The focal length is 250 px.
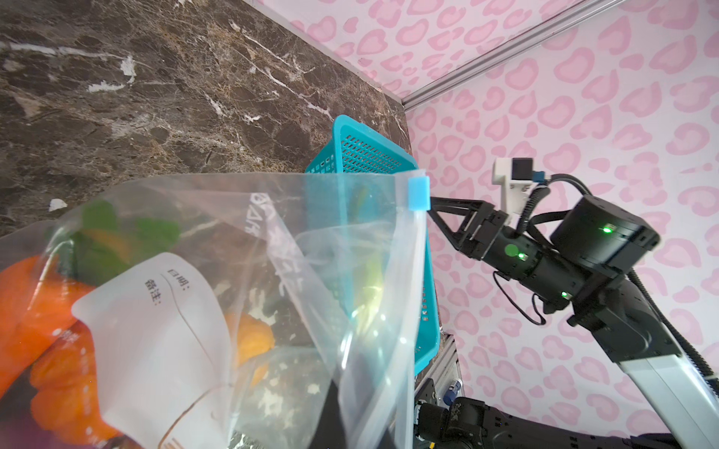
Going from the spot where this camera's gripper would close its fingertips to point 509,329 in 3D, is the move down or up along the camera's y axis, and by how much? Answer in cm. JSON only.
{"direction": "down", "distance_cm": 23.4}

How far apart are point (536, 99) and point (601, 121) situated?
0.144m

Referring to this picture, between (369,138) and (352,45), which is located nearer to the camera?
(369,138)

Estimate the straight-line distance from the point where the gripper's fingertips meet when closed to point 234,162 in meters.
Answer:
0.301

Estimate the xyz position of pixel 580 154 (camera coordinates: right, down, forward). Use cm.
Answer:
(55.7, -15.8, 60.7)

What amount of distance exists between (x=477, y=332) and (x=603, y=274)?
1.893 ft

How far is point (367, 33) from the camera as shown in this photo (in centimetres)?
53.4

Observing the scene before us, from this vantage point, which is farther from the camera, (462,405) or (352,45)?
(352,45)

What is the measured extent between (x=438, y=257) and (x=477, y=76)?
0.516 meters

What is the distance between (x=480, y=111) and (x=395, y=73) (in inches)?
10.54

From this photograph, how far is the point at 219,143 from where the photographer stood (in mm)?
313

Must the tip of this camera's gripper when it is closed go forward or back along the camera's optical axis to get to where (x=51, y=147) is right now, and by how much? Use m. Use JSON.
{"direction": "forward", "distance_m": 0.110}

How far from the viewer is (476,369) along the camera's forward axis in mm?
792

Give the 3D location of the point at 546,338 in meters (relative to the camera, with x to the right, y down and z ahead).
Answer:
(0.529, 0.289, 0.676)

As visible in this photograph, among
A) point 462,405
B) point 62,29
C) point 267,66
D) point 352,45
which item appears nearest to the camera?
point 62,29

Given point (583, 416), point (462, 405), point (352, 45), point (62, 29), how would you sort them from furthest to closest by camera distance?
point (583, 416) > point (352, 45) > point (462, 405) > point (62, 29)

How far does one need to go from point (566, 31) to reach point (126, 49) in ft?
2.821

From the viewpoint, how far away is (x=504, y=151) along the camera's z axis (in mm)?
699

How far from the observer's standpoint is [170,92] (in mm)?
279

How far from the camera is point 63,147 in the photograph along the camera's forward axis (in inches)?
8.22

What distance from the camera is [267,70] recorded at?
390 millimetres

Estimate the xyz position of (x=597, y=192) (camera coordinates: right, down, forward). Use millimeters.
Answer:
(587, -70, 596)

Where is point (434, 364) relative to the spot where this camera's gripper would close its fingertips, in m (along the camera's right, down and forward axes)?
(0.230, 0.306, 0.587)

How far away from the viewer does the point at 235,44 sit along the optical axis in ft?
1.157

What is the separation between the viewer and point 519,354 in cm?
71.6

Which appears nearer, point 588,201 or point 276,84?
point 588,201

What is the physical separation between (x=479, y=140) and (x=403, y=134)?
22.2 cm
